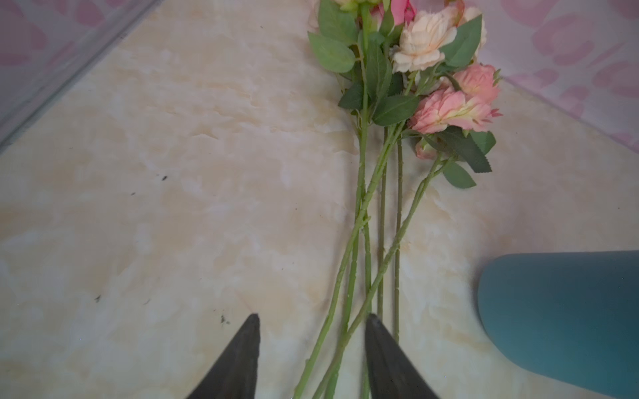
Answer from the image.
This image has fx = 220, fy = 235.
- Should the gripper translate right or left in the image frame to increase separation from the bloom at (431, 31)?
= left
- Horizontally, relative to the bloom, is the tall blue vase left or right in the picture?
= right
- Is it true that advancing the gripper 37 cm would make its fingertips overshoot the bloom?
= Yes
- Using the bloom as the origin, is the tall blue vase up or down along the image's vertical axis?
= down
